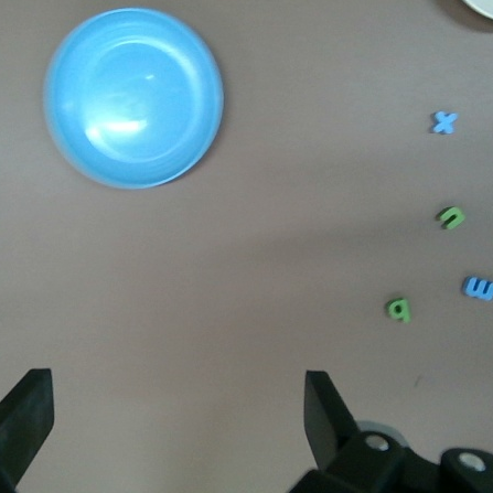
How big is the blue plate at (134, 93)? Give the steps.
True span ≈ 19.9 cm
Edge pixels: (133, 8), (133, 188)
Apparent span = 188 - 8 = 180 px
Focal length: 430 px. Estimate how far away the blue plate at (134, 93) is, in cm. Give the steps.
Depth = focal length · true span / apparent span = 430 · 19.9 / 180 = 47.5 cm
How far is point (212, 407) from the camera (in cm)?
58.6
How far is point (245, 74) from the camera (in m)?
0.51
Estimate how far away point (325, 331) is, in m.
0.56
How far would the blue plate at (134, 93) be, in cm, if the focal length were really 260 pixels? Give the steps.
Depth = focal length · true span / apparent span = 260 · 19.9 / 180 = 28.7 cm
